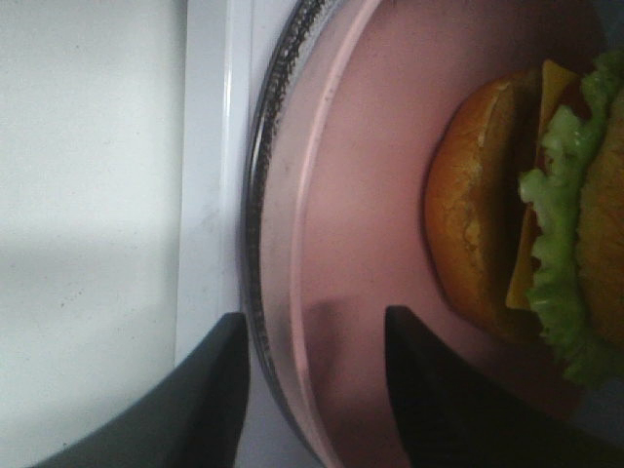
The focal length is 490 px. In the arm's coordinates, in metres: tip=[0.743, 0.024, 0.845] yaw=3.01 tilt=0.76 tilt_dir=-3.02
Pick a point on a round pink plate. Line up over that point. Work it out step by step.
Round pink plate: at (370, 146)
Spot straight below the gripper: (171, 276)
Error right in the image ≈ 0.045 m
Error up in the image ≈ 0.046 m
Image right, in the arm's axes = (cos(yaw), sin(yaw)) = (cos(3.01), sin(3.01)) = (-0.991, 0.131)
Image up, in the arm's axes = (-sin(yaw), cos(yaw)) = (-0.131, -0.991)
Move = error right * image right + error up * image up = 0.045 * (-0.991, 0.131) + 0.046 * (-0.131, -0.991) = (-0.051, -0.040) m
New position = tip + move = (0.743, 0.024) + (-0.051, -0.040) = (0.692, -0.016) m
Length of the move = sqrt((-0.051)^2 + (-0.040)^2) = 0.065 m
Lined up already (within 0.02 m)? 0.065 >= 0.02, so no
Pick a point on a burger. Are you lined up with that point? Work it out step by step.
Burger: at (487, 224)
Spot straight below the gripper: (171, 276)
Error right in the image ≈ 0.071 m
Error up in the image ≈ 0.021 m
Image right, in the arm's axes = (cos(yaw), sin(yaw)) = (cos(3.01), sin(3.01)) = (-0.991, 0.131)
Image up, in the arm's axes = (-sin(yaw), cos(yaw)) = (-0.131, -0.991)
Move = error right * image right + error up * image up = 0.071 * (-0.991, 0.131) + 0.021 * (-0.131, -0.991) = (-0.073, -0.012) m
New position = tip + move = (0.743, 0.024) + (-0.073, -0.012) = (0.670, 0.012) m
Length of the move = sqrt((-0.073)^2 + (-0.012)^2) = 0.074 m
Lined up (within 0.02 m)? 0.074 >= 0.02, so no
